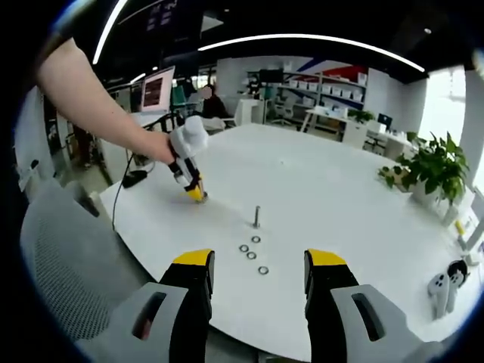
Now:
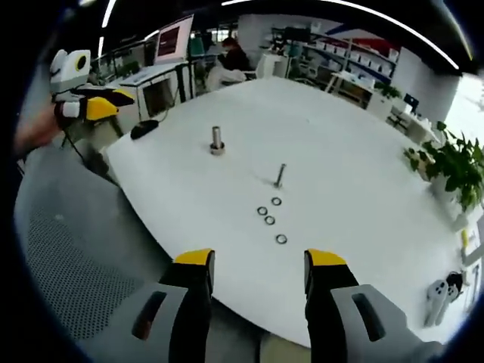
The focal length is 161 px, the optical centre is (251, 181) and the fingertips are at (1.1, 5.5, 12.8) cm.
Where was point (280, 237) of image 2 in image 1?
[262, 269]
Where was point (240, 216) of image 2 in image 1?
[224, 255]
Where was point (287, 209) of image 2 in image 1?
[267, 244]
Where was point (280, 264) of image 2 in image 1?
[264, 292]
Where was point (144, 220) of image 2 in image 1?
[141, 260]
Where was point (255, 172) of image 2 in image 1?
[236, 214]
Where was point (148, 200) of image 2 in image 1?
[143, 244]
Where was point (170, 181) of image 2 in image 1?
[161, 228]
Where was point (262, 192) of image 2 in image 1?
[242, 232]
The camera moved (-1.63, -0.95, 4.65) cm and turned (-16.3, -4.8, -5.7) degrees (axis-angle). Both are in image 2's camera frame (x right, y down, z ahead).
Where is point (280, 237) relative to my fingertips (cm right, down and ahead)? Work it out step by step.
In image 1: (262, 269)
Lens distortion: too large to triangulate
Depth by eye ≈ 25.1 cm
Right of the camera ≈ 4.8 cm
Down from the camera ≈ 9.3 cm
Offset = (right, down, depth) - fingertips = (4.8, 9.3, 25.1) - (1.1, 5.5, 12.8) = (3.7, 3.8, 12.3) cm
Between the fingers? no
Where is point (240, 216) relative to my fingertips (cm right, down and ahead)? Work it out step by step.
In image 1: (224, 255)
Lens distortion: too large to triangulate
Depth by eye ≈ 27.4 cm
Right of the camera = (x - centre x) × depth / focal length = (240 - 251) × 27.4 / 161 = -1.9 cm
Down from the camera = (y - centre y) × depth / focal length = (216 - 181) × 27.4 / 161 = 6.0 cm
Offset = (right, down, depth) - fingertips = (-1.9, 6.0, 27.4) - (1.1, 5.5, 12.8) = (-3.0, 0.5, 14.6) cm
Between the fingers? no
